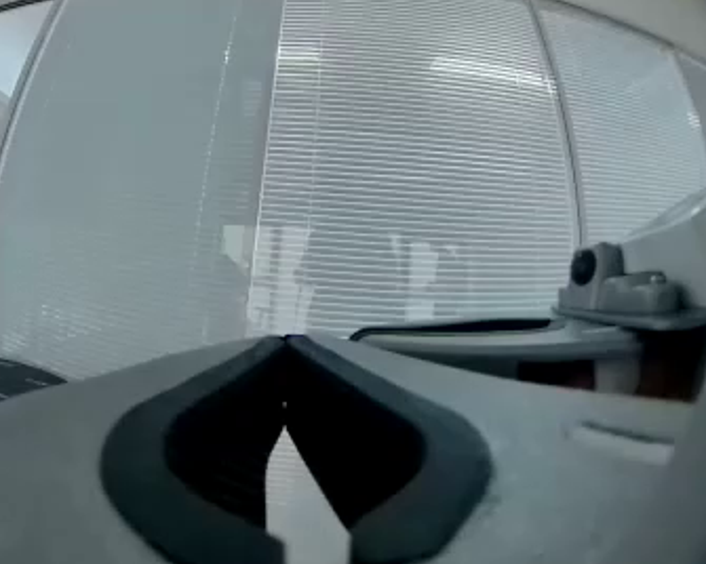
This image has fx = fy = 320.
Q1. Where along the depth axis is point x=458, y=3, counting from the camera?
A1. Depth: 91.3 cm.

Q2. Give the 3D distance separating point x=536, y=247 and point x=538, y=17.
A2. Close to 95.6 cm.

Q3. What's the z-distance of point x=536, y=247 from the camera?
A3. It's 98.9 cm away.

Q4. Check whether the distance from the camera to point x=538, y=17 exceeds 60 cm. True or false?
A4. True.

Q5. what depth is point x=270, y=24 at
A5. About 81.9 cm from the camera.

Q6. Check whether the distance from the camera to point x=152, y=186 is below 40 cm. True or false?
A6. False.

